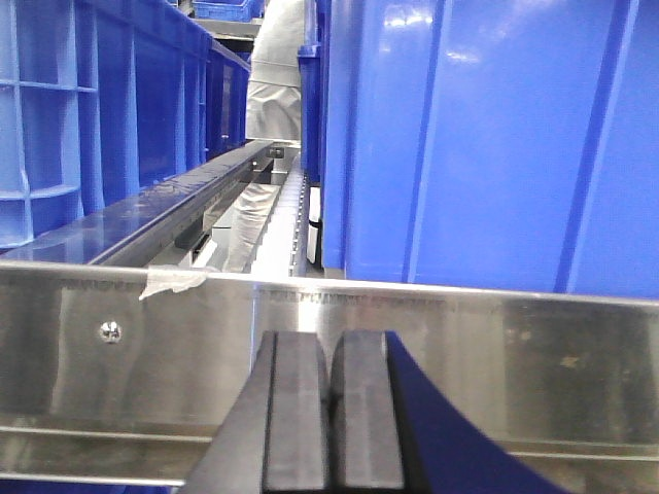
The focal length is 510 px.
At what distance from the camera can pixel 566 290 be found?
0.229 meters

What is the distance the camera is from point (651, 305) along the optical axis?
187mm

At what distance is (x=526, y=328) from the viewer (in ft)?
0.720

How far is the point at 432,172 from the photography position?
223mm

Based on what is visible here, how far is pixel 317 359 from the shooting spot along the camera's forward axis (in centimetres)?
9.8

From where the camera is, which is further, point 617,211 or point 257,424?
point 617,211

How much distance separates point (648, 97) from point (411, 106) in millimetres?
95

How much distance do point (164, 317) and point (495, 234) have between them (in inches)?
5.86

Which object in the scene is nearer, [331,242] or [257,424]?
[257,424]

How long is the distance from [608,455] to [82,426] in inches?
8.81

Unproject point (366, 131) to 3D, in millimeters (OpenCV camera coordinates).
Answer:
(17, -43, 215)

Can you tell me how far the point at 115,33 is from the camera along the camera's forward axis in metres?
0.324

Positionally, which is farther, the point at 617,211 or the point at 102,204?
the point at 102,204

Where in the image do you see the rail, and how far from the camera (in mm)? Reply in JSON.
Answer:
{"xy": [515, 360], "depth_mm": 218}

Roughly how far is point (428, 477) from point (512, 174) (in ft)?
0.587

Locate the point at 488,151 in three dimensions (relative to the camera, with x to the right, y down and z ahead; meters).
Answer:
(0.069, -0.034, 0.217)

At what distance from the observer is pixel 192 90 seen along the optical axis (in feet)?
1.762

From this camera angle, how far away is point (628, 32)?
207mm
